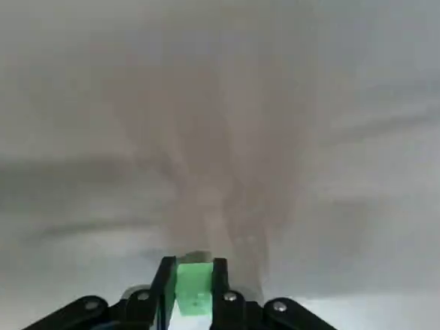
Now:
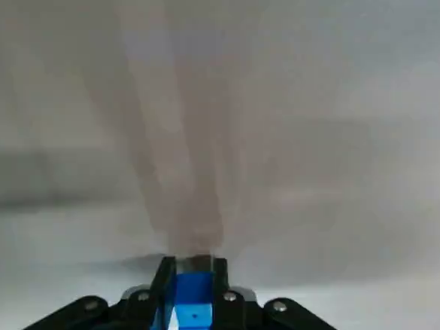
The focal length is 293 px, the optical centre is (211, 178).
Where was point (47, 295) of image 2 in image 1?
hidden
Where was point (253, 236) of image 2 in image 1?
[321, 272]
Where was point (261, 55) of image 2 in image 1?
[328, 123]
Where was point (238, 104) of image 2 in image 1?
[307, 163]
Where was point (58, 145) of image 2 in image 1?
[153, 201]
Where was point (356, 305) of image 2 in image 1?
out of view
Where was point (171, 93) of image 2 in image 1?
[249, 157]
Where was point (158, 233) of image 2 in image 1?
[235, 269]
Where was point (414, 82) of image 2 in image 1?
out of view
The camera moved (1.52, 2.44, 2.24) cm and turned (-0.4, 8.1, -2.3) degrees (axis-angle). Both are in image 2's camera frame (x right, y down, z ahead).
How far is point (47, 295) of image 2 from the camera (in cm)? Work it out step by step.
Same point in image 1: hidden, so can't triangulate
Estimated depth ≈ 17.3 cm
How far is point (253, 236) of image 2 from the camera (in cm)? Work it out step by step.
Same point in image 1: (321, 272)
Lens distortion: small
Without the rotation = (321, 272) rotated by (0.4, -8.1, 2.3) degrees = (272, 269)
Disparity in y = 269 - 236 = 33 px
Pixels from centre = 269 - 178 = 91 px
Depth = (focal length · move down - pixels from centre · move ahead) / disparity = (293 · 2.44 - 91 · 2.24) / 33 = (714.92 - 203.84) / 33 = 511.08 / 33 = 15.5 cm
